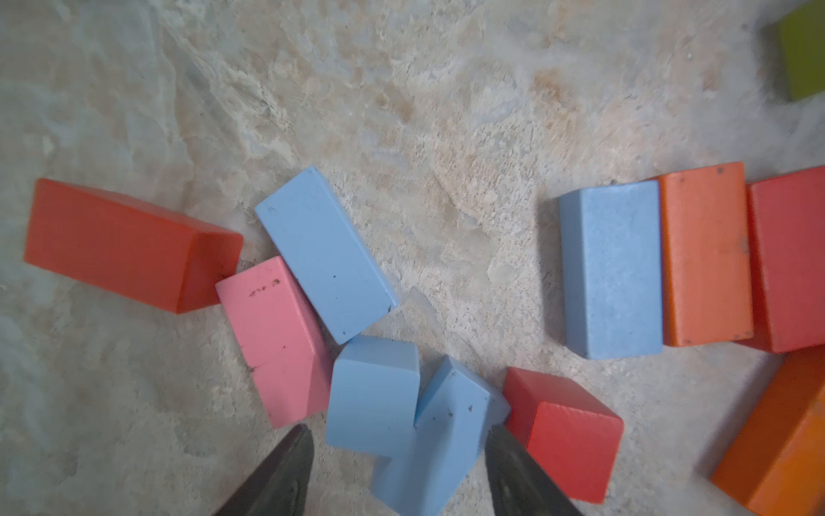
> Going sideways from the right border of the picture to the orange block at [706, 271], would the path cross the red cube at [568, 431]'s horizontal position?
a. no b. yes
a
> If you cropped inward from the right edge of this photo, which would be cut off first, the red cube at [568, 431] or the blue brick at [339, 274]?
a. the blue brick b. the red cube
b
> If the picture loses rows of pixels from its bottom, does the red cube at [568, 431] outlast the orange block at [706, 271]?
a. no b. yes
a
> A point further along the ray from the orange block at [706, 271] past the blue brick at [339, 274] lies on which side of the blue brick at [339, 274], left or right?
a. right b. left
b
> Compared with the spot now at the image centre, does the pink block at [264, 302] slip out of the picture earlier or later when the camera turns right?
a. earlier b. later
a
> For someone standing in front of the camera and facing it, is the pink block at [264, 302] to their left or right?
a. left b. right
b
